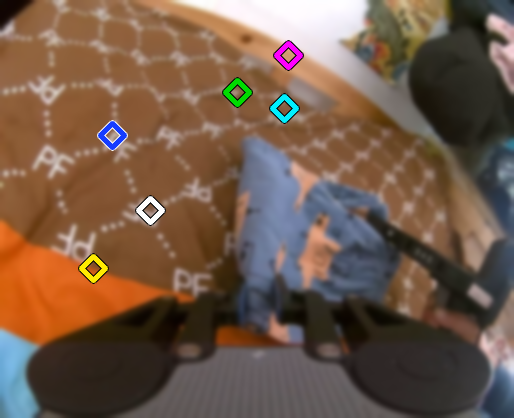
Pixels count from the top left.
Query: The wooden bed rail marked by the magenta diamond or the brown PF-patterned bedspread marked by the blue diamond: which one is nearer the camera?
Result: the brown PF-patterned bedspread
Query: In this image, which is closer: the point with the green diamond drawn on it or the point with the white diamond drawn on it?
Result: the point with the white diamond drawn on it
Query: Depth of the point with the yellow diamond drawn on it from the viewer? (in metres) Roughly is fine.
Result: approx. 0.14 m
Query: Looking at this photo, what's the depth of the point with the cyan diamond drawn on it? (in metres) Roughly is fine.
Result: approx. 0.45 m
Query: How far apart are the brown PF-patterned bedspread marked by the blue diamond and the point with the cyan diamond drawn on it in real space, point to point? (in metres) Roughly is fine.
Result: approx. 0.35 m
